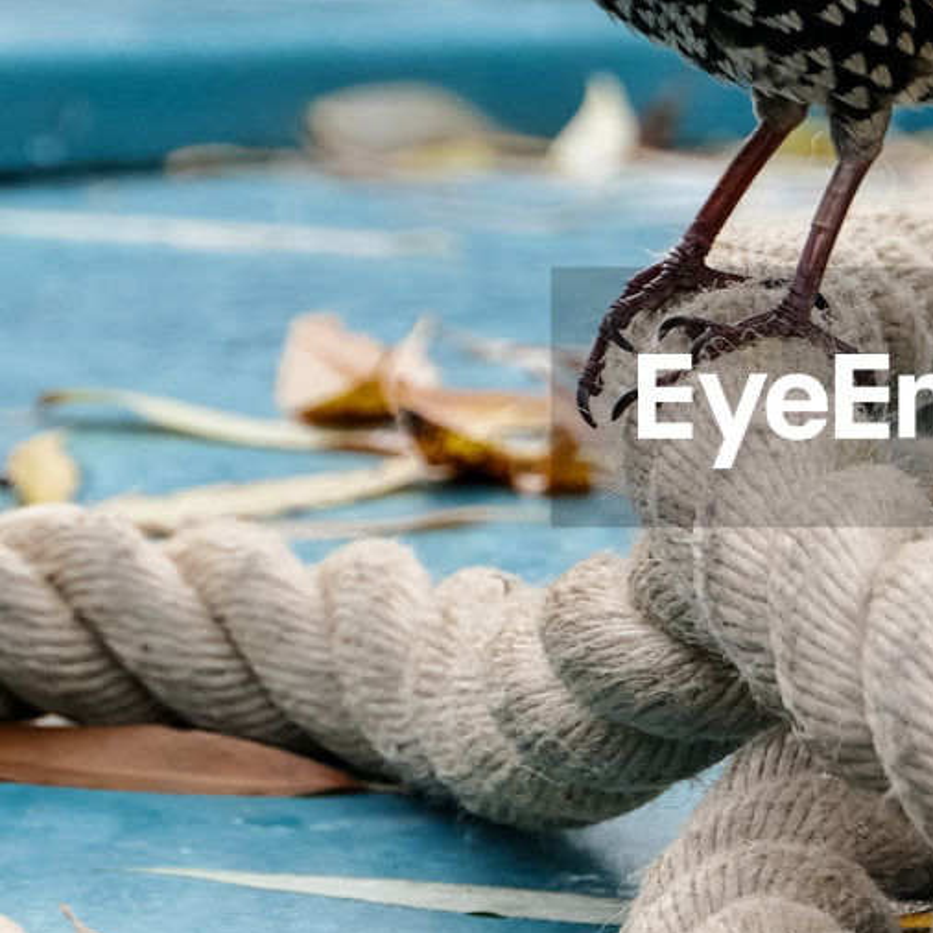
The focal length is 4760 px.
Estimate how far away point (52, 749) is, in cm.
79.6
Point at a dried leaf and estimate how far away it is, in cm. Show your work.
Pixel: (417, 893)
Endpoints: (133, 869), (624, 911)
Span in the image = √((624 − 133)² + (911 − 869)²) = 493 px
Actual span ≈ 7.7 cm
Depth = focal length × actual span ÷ span in the image = 4760 × 7.7 ÷ 493 = 74.3 cm
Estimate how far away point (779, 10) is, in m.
0.798
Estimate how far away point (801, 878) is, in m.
0.666
